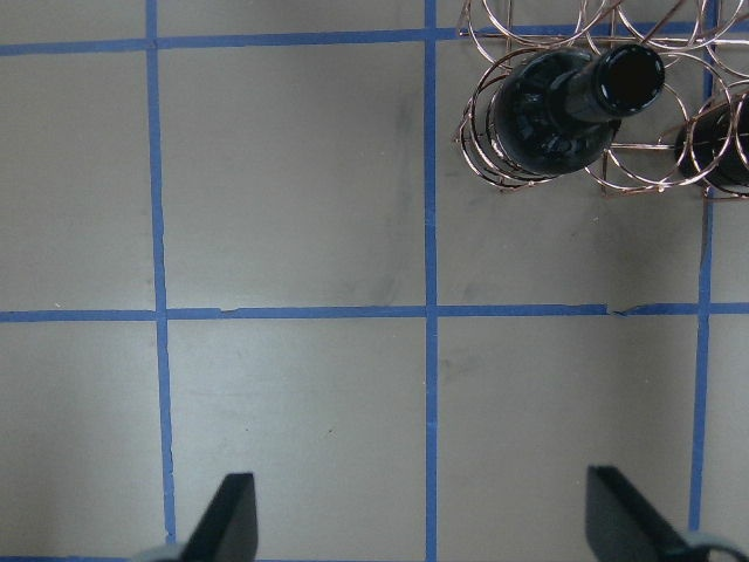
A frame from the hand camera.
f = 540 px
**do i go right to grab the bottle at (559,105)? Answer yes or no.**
yes

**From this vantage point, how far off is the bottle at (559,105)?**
about 272 millimeters

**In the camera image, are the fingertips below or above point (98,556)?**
above

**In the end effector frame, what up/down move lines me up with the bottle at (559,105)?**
up 136 millimeters

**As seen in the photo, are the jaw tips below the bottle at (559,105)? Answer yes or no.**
yes

